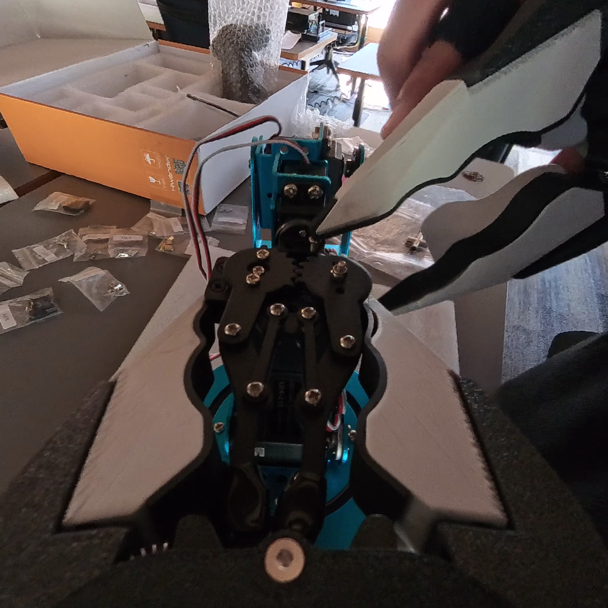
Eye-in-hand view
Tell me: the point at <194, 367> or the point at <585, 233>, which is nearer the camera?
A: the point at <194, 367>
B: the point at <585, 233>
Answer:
A
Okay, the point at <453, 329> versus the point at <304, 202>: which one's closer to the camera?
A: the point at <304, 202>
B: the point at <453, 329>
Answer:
A
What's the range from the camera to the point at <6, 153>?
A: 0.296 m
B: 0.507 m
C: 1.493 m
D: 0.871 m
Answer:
B
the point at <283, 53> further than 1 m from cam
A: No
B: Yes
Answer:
B
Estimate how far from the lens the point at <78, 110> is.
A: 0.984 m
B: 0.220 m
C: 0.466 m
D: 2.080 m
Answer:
C
